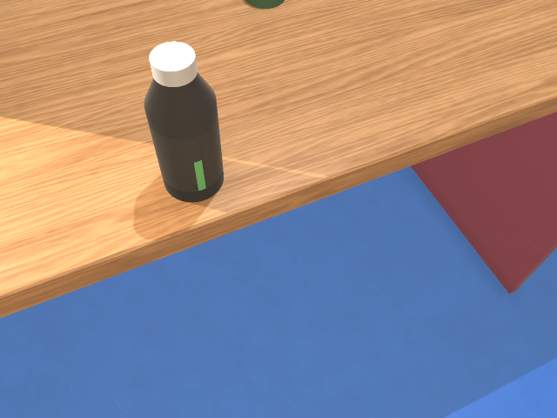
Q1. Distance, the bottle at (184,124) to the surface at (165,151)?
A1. approximately 0.035 m

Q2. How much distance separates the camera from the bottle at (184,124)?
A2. approximately 0.351 m

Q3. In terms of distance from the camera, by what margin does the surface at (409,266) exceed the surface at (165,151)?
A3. approximately 0.799 m

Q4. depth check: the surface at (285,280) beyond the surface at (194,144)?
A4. yes

